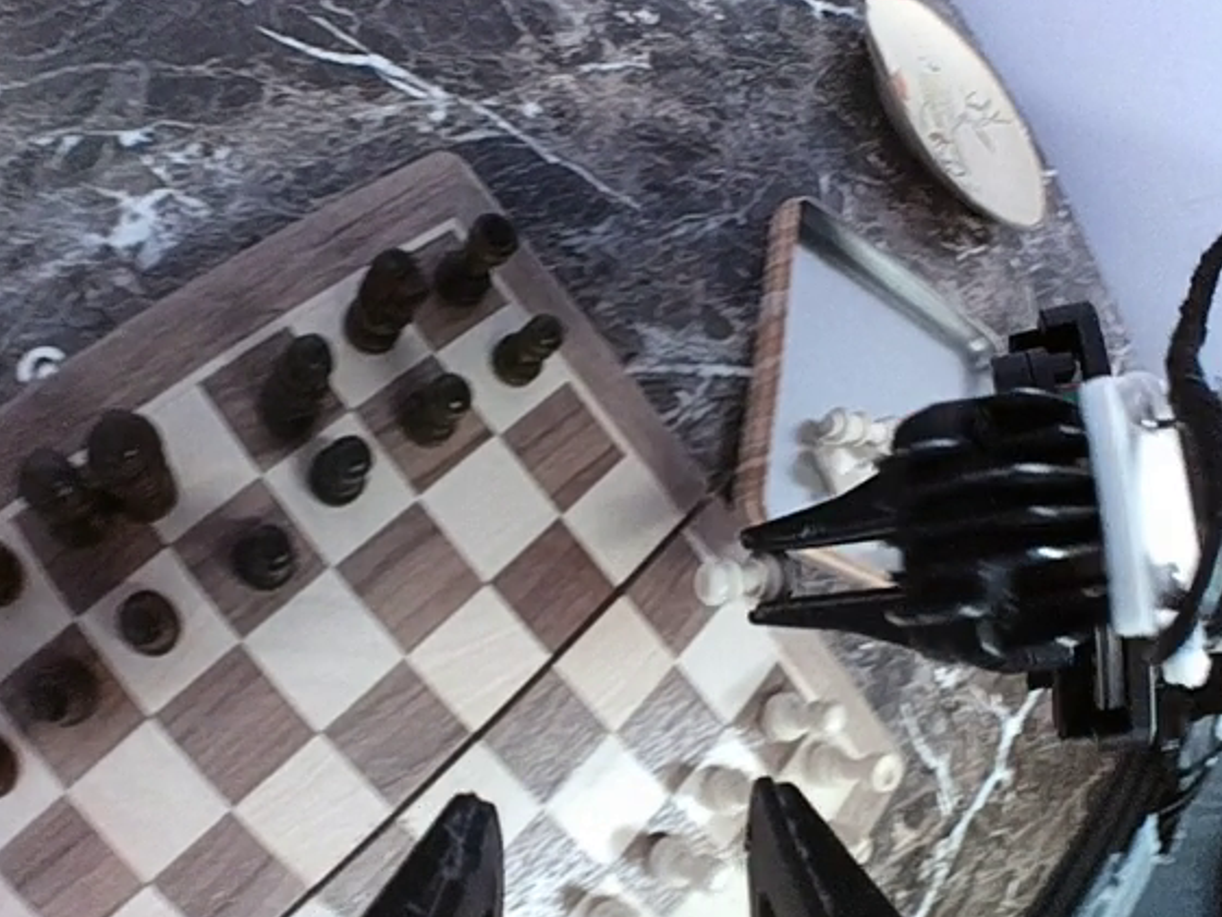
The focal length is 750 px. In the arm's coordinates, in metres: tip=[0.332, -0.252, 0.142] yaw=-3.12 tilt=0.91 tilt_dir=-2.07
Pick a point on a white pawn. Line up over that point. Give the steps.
White pawn: at (789, 717)
Where the gripper would land: (407, 750)
Gap right in the image ≈ 0.121 m
Gap up in the image ≈ 0.004 m
Image right, in the arm's axes = (cos(yaw), sin(yaw)) = (cos(-3.12), sin(-3.12)) = (-1.000, -0.022)
Image up, in the arm's axes = (-sin(yaw), cos(yaw)) = (0.022, -1.000)
Move = gap right × image right + gap up × image up = 0.121 × (-1.000, -0.022) + 0.004 × (0.022, -1.000) = (-0.121, -0.007) m
Goal = tip + move = (0.332, -0.252) + (-0.121, -0.007) = (0.211, -0.259) m
Length of the move = √((-0.121)² + (-0.007)²) = 0.121 m
Lined up already (within 0.02 m)? 0.121 ≥ 0.02, so no
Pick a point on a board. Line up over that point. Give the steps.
Board: at (489, 628)
Where the gripper would land: (407, 750)
Gap right in the image ≈ 0.022 m
Gap up in the image ≈ 0.034 m
Image right, in the arm's axes = (cos(yaw), sin(yaw)) = (cos(-3.12), sin(-3.12)) = (-1.000, -0.022)
Image up, in the arm's axes = (-sin(yaw), cos(yaw)) = (0.022, -1.000)
Move = gap right × image right + gap up × image up = 0.022 × (-1.000, -0.022) + 0.034 × (0.022, -1.000) = (-0.021, -0.034) m
Goal = tip + move = (0.332, -0.252) + (-0.021, -0.034) = (0.311, -0.286) m
Length of the move = √((-0.021)² + (-0.034)²) = 0.040 m
Lined up already (within 0.02 m)? 0.040 ≥ 0.02, so no
